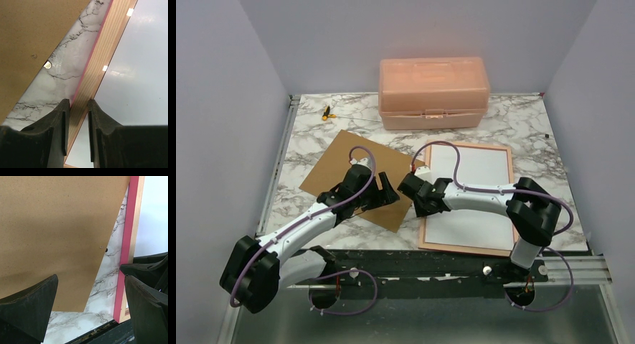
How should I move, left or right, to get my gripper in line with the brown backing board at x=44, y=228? Left
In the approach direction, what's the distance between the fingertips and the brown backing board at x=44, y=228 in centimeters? Approx. 6.5 centimeters
